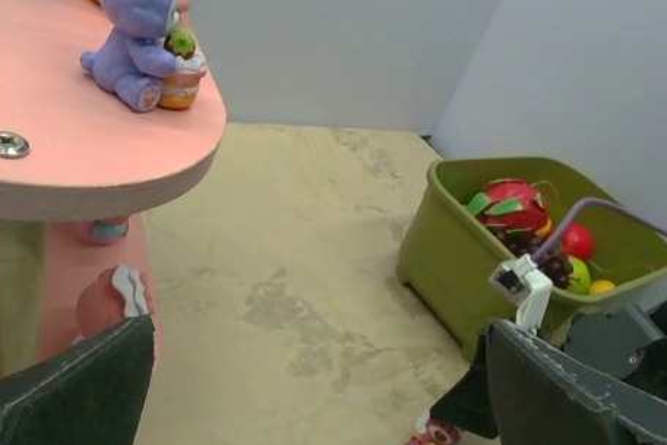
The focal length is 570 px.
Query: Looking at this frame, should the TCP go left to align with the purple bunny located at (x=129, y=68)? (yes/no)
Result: yes
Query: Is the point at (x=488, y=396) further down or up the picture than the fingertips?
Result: down
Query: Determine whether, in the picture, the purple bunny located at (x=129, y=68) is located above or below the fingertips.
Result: above
